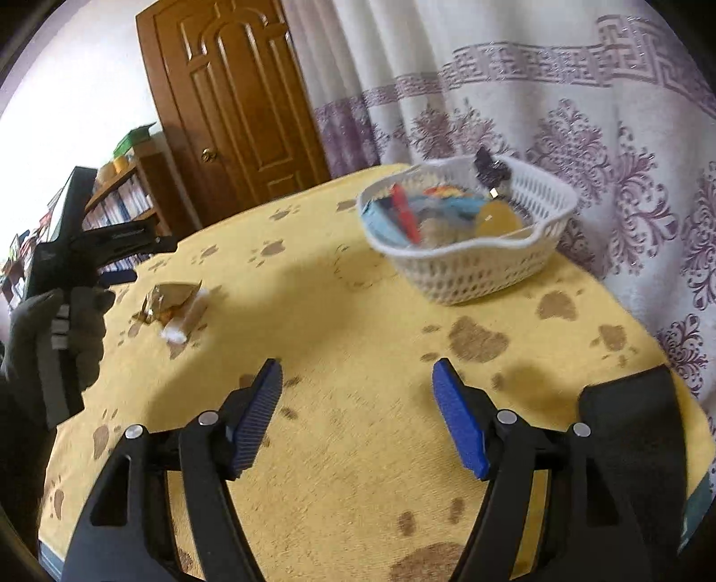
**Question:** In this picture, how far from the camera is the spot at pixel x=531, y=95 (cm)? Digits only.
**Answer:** 20.5

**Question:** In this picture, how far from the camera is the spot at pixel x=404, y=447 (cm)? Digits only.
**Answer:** 13.3

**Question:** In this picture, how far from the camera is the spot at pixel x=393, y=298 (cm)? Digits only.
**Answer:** 23.0

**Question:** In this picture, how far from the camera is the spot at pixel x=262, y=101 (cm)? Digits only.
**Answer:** 104.8

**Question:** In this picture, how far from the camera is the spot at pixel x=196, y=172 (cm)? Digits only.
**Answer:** 117.3

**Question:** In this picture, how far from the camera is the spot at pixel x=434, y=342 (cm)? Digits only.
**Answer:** 18.4

